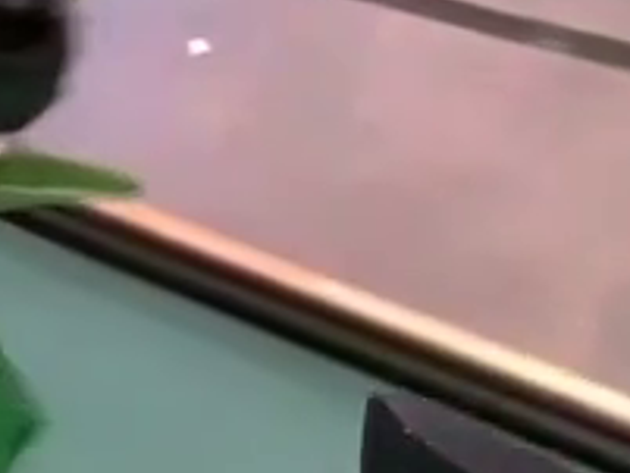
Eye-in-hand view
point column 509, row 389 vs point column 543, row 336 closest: point column 509, row 389
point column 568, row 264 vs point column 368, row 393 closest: point column 368, row 393
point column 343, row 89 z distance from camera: 6.2 ft
